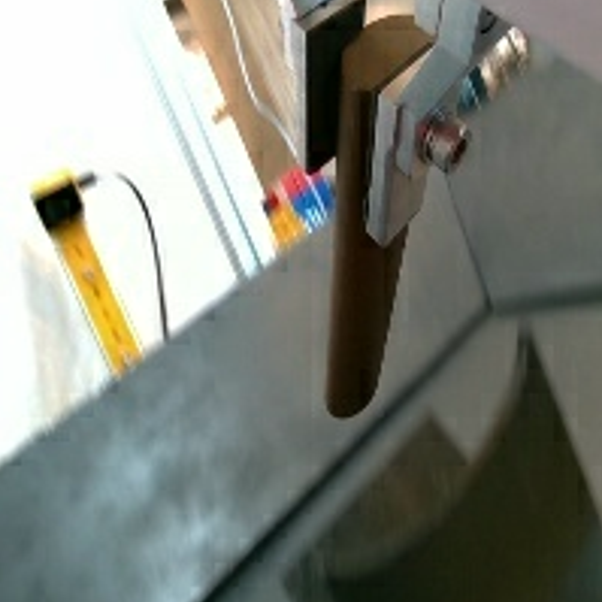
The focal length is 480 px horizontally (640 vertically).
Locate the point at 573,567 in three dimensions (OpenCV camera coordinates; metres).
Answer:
(0.118, 0.087, 0.200)

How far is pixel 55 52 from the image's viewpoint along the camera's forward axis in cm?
56.6

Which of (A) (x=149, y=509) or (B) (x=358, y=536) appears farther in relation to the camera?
(A) (x=149, y=509)

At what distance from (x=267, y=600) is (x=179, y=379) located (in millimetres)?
197

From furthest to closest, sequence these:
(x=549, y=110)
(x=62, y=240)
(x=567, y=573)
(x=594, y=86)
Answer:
(x=62, y=240)
(x=549, y=110)
(x=594, y=86)
(x=567, y=573)

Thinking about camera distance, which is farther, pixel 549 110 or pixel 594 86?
pixel 549 110

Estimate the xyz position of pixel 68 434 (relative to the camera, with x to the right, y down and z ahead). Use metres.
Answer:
(-0.214, 0.092, 0.449)

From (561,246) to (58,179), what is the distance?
491 mm

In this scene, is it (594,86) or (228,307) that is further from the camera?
(228,307)

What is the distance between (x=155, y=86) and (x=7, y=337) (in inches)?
10.94

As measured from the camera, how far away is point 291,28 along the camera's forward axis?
4.71 inches

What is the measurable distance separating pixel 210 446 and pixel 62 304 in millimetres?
253

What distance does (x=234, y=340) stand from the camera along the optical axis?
49.0 cm

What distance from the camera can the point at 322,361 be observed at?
46.3 centimetres

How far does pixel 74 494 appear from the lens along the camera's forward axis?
416 mm

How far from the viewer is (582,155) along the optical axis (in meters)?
0.397

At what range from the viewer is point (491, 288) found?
480 mm

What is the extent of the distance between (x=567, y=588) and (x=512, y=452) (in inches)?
1.94

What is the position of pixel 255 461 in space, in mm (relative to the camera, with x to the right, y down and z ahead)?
(-38, 103, 415)

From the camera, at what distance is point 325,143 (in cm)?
13.6

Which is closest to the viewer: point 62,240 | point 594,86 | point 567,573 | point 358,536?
point 567,573

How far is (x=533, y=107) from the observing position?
1.525ft

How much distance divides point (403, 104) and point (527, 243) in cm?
39.1
